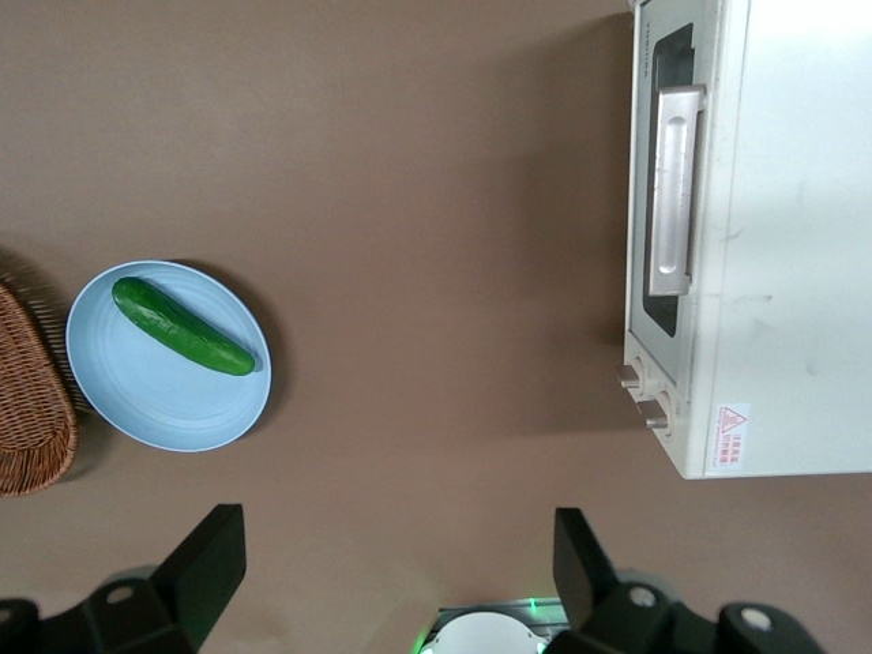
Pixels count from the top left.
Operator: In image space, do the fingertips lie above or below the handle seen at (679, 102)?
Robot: below
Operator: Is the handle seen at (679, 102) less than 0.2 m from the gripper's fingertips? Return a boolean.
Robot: false
